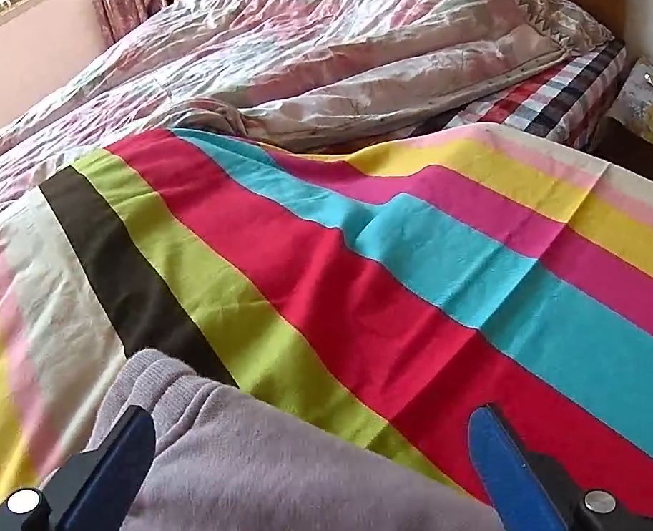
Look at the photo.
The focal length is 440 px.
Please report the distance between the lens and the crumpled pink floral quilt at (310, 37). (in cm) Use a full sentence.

Judging by eye, the crumpled pink floral quilt at (310, 37) is 104.4 centimeters from the camera.

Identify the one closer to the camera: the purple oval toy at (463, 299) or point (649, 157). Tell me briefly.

I can't see the purple oval toy here.

